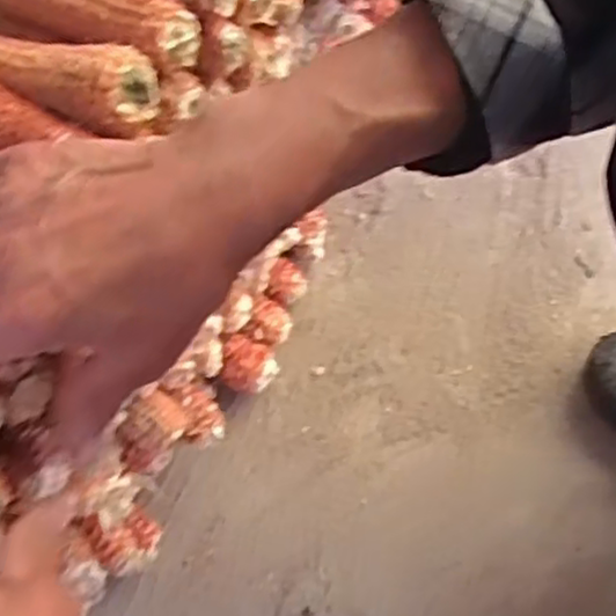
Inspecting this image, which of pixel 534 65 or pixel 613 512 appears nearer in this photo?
pixel 534 65

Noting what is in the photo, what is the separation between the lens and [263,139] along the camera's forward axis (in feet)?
0.90

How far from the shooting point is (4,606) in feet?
0.84

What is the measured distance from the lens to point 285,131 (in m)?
0.27

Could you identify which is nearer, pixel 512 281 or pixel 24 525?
pixel 24 525

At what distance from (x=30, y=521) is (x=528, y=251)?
37.3cm

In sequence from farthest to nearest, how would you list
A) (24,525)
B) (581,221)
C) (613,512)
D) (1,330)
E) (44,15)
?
(581,221) → (613,512) → (44,15) → (24,525) → (1,330)

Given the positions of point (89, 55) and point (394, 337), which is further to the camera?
point (394, 337)

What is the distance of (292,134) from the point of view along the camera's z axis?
27.4cm

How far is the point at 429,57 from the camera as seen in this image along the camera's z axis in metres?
0.28

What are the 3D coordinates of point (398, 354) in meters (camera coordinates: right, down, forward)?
(0.057, 0.030, 0.525)

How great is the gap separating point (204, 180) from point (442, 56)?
90mm

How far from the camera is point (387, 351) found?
526 mm

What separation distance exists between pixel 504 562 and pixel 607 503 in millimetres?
72

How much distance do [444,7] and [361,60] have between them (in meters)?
0.03

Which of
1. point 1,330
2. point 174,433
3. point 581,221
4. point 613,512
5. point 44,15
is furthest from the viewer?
point 581,221

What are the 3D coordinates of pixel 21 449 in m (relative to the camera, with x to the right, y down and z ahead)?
(-0.116, 0.057, 0.325)

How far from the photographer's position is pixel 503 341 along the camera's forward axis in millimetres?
531

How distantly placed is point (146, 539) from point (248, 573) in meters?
0.07

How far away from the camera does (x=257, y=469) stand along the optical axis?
1.646 ft

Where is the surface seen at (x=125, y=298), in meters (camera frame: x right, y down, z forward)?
(-0.060, -0.003, 0.268)

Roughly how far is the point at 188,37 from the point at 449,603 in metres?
0.34

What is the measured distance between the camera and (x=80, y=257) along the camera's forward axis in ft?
0.87
